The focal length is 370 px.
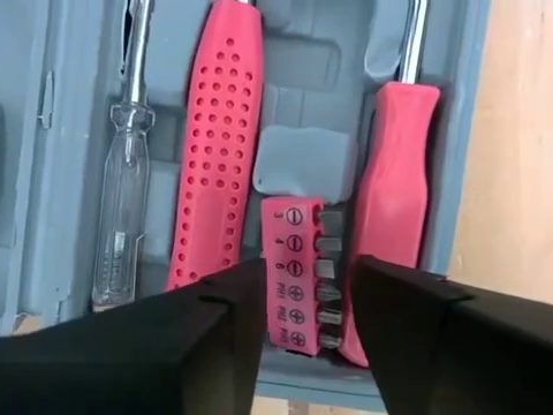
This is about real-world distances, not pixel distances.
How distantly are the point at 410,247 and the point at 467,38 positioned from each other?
64mm

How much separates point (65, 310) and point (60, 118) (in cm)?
5.8

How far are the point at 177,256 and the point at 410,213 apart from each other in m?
0.07

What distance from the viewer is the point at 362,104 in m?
0.12

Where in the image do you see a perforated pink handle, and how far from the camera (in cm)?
(214, 137), 10.8 cm

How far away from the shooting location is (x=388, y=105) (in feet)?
0.36

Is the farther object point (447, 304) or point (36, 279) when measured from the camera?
point (36, 279)

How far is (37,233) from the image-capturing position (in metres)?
0.11

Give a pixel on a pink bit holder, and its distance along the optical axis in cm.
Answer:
(302, 271), 10.5 cm

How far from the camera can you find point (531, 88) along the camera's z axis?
0.433ft

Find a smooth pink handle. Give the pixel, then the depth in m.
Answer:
(394, 173), 0.107 m

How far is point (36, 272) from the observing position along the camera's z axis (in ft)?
0.37

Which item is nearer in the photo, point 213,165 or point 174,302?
point 174,302

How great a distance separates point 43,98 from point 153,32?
4.0 cm

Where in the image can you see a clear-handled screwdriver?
[120, 197]

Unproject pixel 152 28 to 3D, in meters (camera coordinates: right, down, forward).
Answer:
(-0.037, -0.054, 0.111)

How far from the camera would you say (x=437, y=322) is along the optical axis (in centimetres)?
6.5

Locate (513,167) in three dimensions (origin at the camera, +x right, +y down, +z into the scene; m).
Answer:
(0.084, -0.014, 0.133)

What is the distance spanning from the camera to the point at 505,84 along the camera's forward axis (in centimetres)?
13.2

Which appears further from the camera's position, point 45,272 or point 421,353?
point 45,272

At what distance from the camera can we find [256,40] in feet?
0.36
